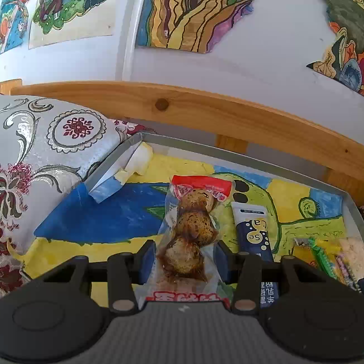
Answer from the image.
[INFO] the grey tray at (240, 160) distance from viewpoint: 293 millimeters
[INFO] the biscuit packet at (322, 260) camera distance: 179 millimeters
[INFO] Distance (the wooden rail at (211, 109), the biscuit packet at (322, 260)): 238 millimeters
[INFO] viewer distance to the spot at (203, 97): 266 millimeters
[INFO] the spot at (186, 293) z-depth: 127 millimeters
[INFO] camera-to-wooden rail at (211, 109) distance: 271 millimeters
[INFO] measured depth of the spot at (30, 158): 181 millimeters
